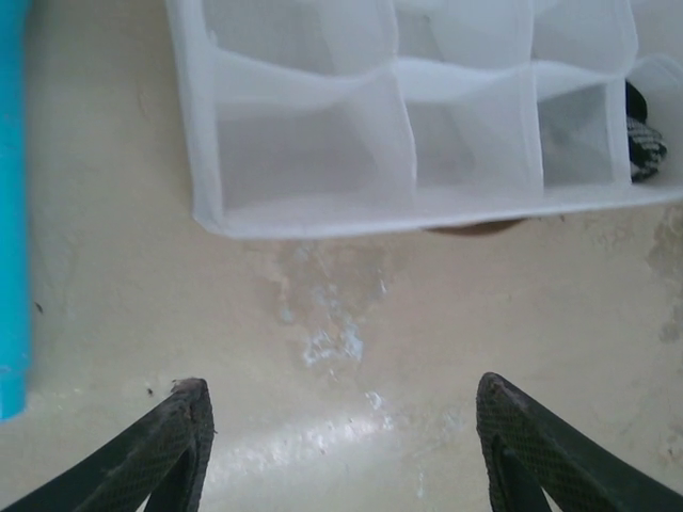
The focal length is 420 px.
> Which is more close to camera, point (181, 243) or point (189, 454)?
Point (189, 454).
> Check: point (173, 463) nearer than 11cm to camera?
Yes.
> Distance of point (185, 302) from the lens?
Approximately 23.4cm.
> Guess how far point (136, 434) is from the lens.
Approximately 6.8cm.
> What distance separates point (181, 243) from point (173, 463)?
Approximately 17.2cm.
